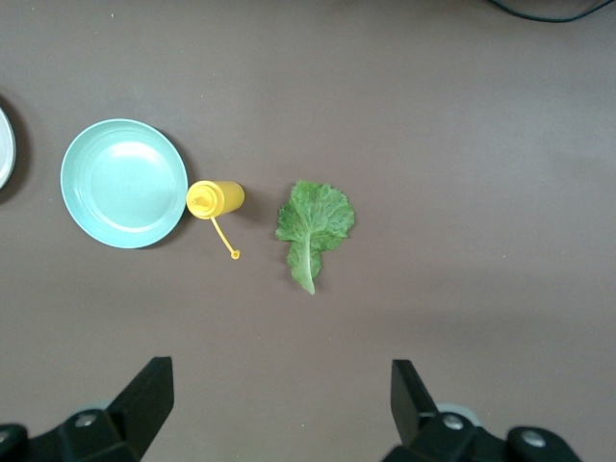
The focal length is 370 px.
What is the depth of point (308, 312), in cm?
62.4
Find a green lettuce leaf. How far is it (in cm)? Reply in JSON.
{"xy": [318, 217], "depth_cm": 58.2}
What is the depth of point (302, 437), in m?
0.660
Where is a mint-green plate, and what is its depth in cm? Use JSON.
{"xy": [122, 175], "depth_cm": 58.7}
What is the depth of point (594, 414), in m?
0.642
